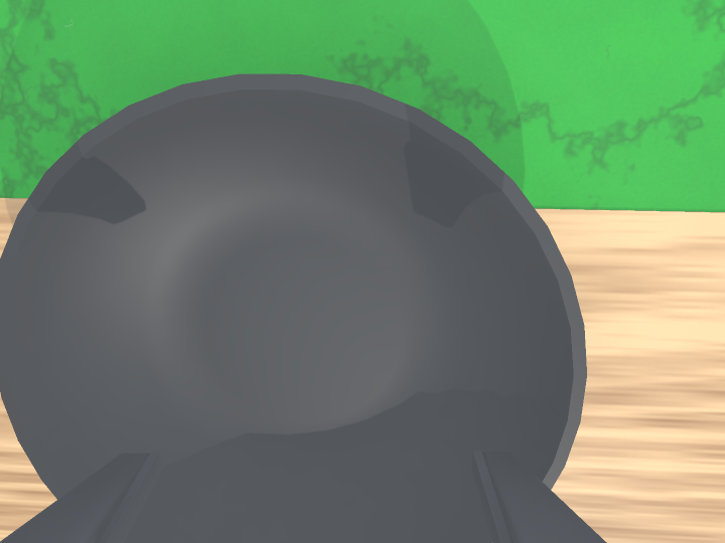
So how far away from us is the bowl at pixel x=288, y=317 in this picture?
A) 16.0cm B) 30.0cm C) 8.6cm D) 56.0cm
A
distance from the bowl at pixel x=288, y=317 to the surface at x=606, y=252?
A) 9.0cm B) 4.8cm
A
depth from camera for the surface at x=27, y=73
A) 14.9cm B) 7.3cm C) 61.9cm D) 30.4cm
A
